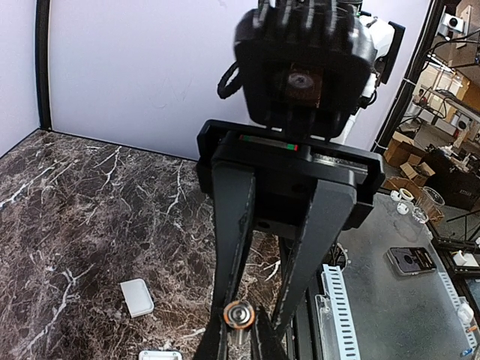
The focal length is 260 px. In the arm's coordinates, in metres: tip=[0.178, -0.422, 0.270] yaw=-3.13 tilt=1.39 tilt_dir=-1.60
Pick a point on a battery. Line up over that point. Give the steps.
Battery: pixel (238, 316)
Where the gripper would land: (240, 317)
Gap right in the picture ≈ -0.004 m
Gap up in the picture ≈ -0.006 m
Picture right, in the arm's axes = (cos(yaw), sin(yaw)) = (cos(-3.13), sin(-3.13)) = (-1.000, -0.012)
Picture up, in the arm's axes = (-sin(yaw), cos(yaw)) = (0.012, -1.000)
Move = gap right * picture right + gap up * picture up = -0.004 * (-1.000, -0.012) + (-0.006) * (0.012, -1.000) = (0.004, 0.006) m
Goal = tip + move = (0.178, -0.422) + (0.004, 0.006) = (0.182, -0.416) m
Length of the move = sqrt(0.004^2 + 0.006^2) = 0.007 m
Lined up before the move (within 0.02 m)? 0.007 < 0.02, so yes
